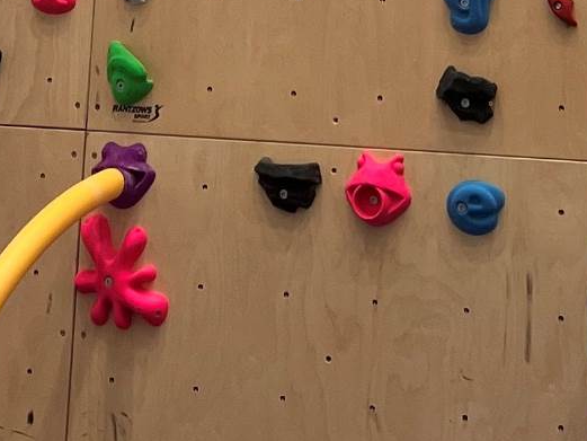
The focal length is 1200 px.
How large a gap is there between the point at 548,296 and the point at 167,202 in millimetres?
544

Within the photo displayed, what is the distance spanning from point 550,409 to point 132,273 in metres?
0.60

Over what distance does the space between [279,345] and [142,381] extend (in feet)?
0.67

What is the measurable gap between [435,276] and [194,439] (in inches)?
16.0

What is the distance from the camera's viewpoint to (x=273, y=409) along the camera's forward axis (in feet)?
5.49

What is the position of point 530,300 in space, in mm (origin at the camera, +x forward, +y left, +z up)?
(1623, -319, -107)

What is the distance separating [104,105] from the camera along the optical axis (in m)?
1.72

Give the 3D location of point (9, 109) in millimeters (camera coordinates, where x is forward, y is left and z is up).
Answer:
(1744, 415, 162)

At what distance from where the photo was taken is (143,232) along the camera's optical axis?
1681 millimetres

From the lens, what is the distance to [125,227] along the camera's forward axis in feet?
5.62

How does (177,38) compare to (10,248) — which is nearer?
(10,248)

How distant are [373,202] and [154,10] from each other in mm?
426

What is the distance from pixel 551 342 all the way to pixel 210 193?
51 cm

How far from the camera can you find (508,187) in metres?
1.63

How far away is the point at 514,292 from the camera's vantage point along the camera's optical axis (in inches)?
64.0

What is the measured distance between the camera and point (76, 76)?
1.73 metres

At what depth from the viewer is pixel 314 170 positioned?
166 centimetres

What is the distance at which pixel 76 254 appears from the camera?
1.72 metres

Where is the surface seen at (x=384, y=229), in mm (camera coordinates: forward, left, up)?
(1657, -126, -11)
